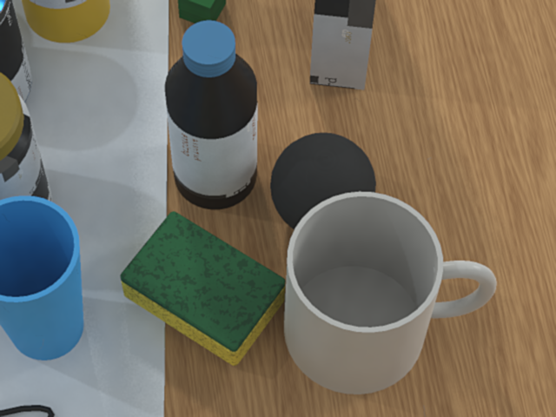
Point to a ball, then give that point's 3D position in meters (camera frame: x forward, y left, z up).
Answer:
(318, 174), at (0.823, -0.025, 0.021)

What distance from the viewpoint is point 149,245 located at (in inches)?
32.90

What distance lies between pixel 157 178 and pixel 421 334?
0.213 metres

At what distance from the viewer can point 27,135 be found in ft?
2.579

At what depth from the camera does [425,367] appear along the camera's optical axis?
0.835 metres

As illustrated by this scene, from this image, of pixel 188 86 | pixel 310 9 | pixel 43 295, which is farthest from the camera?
pixel 310 9

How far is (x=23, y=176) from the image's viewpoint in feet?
2.621

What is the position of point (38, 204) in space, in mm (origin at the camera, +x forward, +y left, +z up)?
(760, 134, 2)

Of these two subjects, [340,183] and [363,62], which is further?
[363,62]

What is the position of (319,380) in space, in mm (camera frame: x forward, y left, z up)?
(823, -25, -105)

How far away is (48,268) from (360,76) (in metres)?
0.250

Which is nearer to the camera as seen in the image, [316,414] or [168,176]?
[316,414]

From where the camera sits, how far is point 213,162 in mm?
830

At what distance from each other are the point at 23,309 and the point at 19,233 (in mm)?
61

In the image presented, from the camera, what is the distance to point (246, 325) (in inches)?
31.94

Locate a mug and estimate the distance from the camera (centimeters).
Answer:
(367,286), 85.5 centimeters

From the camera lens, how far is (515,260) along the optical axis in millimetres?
870

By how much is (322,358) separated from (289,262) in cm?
6.7

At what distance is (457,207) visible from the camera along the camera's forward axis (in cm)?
88.8
